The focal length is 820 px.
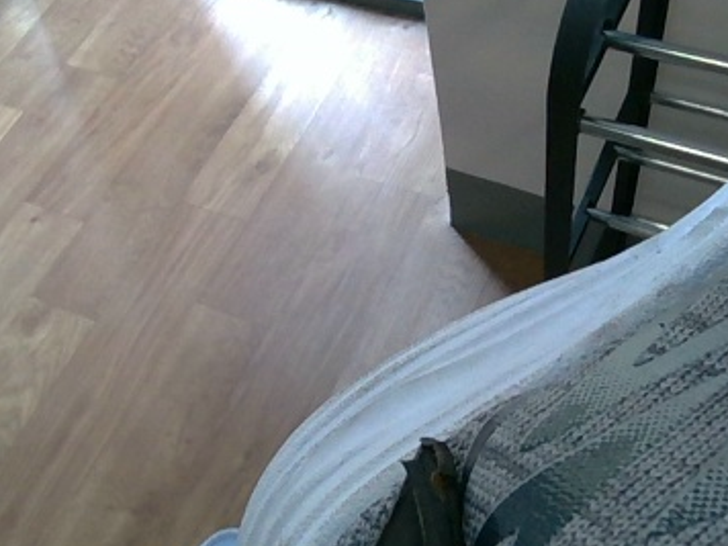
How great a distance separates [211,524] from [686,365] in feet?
2.53

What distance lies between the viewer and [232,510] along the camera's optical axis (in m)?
0.81

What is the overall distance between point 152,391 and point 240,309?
0.13 metres

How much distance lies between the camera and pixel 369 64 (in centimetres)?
112.7

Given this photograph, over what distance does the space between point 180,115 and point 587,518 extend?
1.12 meters

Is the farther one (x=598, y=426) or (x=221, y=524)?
(x=221, y=524)

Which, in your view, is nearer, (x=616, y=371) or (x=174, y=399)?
(x=616, y=371)

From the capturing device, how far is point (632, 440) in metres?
0.08

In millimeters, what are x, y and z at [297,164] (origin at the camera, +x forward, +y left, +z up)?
(1045, 84, 137)

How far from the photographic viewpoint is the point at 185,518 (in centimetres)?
81.2

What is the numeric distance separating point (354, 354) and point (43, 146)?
58.0 centimetres

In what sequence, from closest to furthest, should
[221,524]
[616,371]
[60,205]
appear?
1. [616,371]
2. [221,524]
3. [60,205]

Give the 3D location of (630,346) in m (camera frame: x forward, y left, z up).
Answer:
(0.106, -0.035, -0.010)

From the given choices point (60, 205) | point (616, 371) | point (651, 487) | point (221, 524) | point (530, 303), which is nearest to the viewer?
point (651, 487)

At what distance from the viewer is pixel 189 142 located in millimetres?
1102

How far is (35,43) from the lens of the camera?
128.5 centimetres

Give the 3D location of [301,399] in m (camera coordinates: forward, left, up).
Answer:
(0.858, 0.065, -0.133)

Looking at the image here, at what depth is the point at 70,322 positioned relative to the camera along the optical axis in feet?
3.20

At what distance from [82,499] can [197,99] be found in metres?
0.56

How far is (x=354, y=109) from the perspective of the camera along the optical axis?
108.2 cm

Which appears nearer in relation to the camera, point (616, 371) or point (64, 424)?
point (616, 371)

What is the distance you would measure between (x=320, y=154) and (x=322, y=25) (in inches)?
9.73

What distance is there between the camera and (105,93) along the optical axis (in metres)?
1.19
